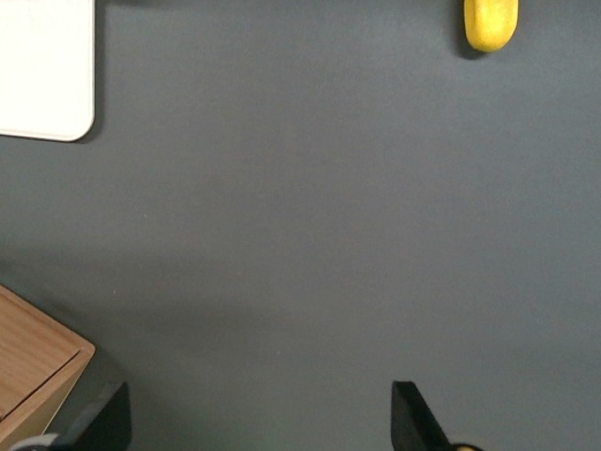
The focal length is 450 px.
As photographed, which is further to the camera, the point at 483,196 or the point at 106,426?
the point at 483,196

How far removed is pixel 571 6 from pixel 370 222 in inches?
12.37

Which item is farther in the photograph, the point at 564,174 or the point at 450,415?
the point at 450,415

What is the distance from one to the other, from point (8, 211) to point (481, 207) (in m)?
0.579

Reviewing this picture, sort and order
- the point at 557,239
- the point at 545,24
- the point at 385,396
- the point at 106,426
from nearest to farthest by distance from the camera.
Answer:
the point at 106,426
the point at 545,24
the point at 557,239
the point at 385,396

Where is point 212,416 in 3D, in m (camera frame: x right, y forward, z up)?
(-0.119, 0.591, -0.261)

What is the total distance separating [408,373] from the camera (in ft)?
1.894

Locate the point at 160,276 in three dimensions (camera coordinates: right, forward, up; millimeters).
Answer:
(-176, 553, -64)

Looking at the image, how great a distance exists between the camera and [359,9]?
0.493 meters

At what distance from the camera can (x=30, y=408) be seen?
1.437ft

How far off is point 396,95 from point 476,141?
0.353 ft

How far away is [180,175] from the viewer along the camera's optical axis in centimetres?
52.9

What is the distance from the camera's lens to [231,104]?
0.513 metres

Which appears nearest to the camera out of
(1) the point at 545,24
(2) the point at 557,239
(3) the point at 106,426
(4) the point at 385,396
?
(3) the point at 106,426

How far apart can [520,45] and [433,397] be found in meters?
0.438

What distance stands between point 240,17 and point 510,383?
560mm

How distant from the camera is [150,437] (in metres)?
0.599

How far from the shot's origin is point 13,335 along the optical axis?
49.8 centimetres

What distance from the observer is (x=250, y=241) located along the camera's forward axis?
0.544 meters

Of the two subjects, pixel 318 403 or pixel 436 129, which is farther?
pixel 318 403

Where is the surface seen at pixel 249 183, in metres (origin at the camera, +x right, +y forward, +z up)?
(-0.061, 0.530, 0.049)

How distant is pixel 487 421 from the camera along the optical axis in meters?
0.591

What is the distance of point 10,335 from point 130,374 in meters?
0.155
